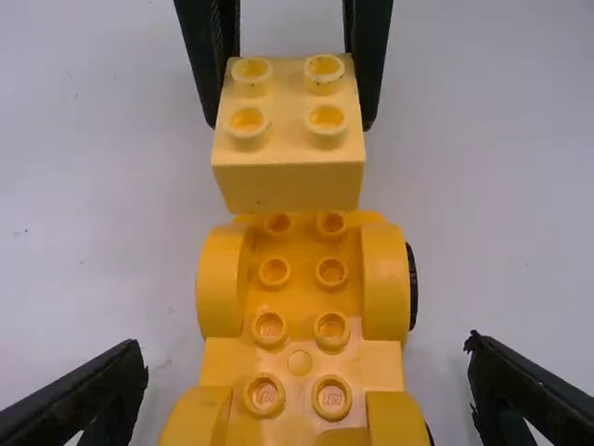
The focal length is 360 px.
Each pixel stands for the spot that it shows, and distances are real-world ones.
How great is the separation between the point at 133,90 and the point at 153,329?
5.64 inches

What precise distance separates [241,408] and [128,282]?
0.072 metres

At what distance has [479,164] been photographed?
6.01 inches

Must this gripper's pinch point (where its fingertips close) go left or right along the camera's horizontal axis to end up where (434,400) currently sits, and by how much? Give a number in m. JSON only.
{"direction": "right", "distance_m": 0.037}

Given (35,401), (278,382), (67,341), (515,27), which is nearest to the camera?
(35,401)

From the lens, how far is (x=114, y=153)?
172 millimetres

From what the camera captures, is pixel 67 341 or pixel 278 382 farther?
pixel 67 341

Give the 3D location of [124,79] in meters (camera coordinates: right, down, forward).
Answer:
(-0.104, -0.085, 0.207)

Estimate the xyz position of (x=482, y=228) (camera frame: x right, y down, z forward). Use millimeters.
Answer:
(66, 1, 135)

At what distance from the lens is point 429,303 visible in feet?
0.393

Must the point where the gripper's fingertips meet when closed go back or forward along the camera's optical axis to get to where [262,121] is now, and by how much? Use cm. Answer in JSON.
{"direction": "back", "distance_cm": 1.7}

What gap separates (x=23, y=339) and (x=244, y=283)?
85 millimetres

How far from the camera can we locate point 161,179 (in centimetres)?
16.0

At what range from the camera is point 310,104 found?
3.17 inches

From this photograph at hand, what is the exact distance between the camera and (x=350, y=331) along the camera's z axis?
0.308 ft

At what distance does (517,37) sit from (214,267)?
0.217 m

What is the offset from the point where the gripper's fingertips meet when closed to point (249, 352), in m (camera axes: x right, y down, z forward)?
(-0.015, -0.002, -0.001)

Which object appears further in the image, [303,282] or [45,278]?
[45,278]

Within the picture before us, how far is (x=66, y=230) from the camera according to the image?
148 mm

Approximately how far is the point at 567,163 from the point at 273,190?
0.450 feet

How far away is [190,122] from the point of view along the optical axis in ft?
0.596

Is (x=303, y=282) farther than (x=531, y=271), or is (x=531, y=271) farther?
(x=531, y=271)

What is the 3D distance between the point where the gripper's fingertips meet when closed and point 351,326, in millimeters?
14

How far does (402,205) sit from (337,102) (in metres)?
0.074

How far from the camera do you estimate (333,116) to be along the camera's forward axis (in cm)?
7.9

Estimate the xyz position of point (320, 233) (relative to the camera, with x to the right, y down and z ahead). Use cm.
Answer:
(0.5, 0.2, 10.9)

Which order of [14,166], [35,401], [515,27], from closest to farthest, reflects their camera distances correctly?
1. [35,401]
2. [14,166]
3. [515,27]
